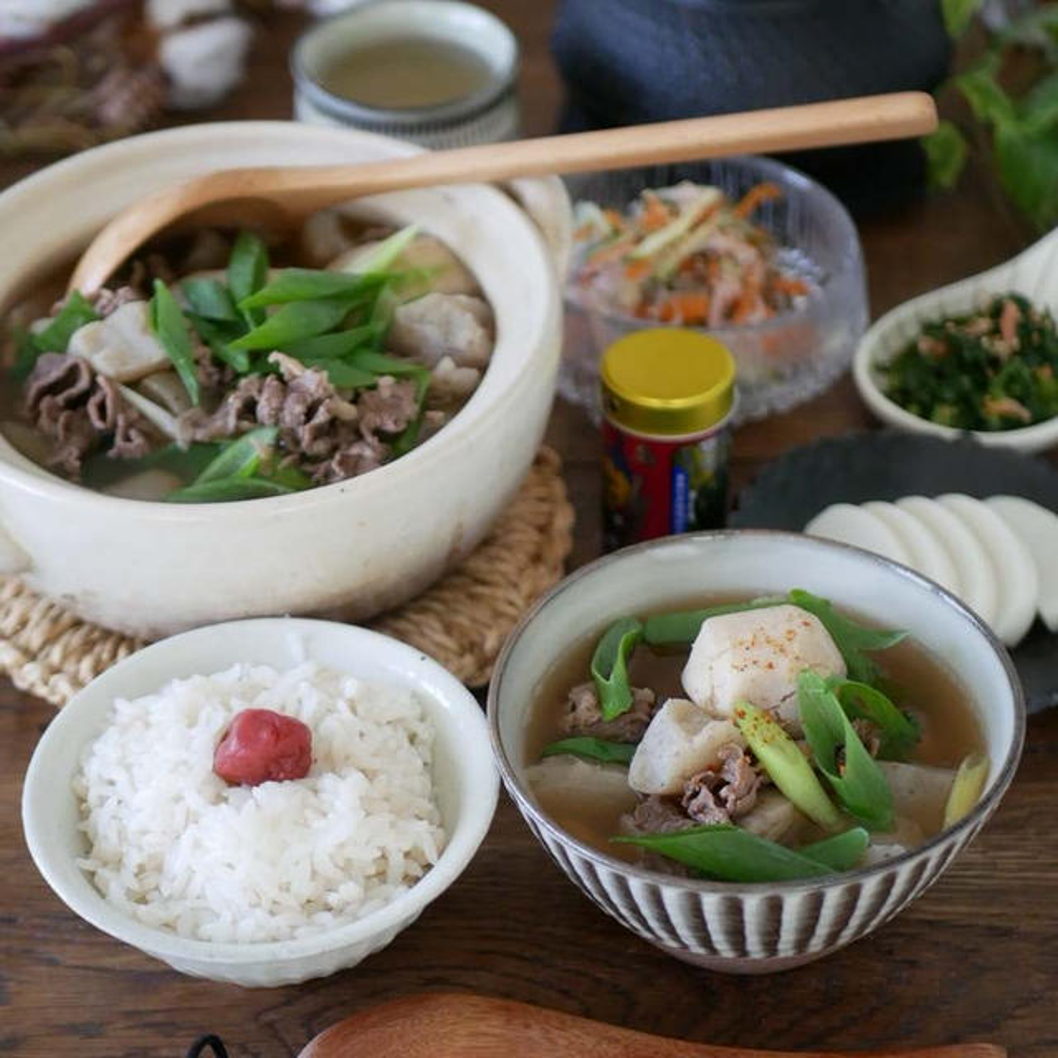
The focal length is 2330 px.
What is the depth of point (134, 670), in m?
0.635
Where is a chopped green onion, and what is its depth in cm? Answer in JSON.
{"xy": [729, 853], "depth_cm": 55.4}
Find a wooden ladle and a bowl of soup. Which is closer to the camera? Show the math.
Wooden ladle: pixel (500, 166), depth ≈ 70.9 cm
Bowl of soup: pixel (751, 739), depth ≈ 57.3 cm
Comparison: 57.3 < 70.9
Closer: bowl of soup
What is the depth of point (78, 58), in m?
0.939
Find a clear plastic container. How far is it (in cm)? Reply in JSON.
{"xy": [761, 346], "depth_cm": 76.8}
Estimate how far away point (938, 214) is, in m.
0.891
